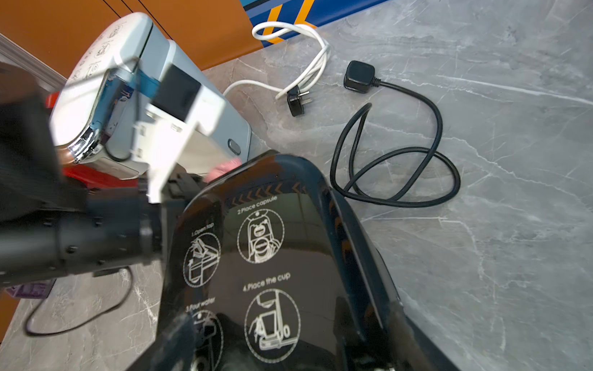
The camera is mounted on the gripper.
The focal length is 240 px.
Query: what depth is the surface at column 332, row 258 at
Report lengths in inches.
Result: 3.7
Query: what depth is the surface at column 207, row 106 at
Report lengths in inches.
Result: 7.6
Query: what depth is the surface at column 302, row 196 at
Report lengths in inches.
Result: 4.3
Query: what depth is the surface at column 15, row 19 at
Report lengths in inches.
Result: 22.1
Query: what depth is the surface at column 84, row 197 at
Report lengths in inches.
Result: 6.5
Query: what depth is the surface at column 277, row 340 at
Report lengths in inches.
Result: 3.4
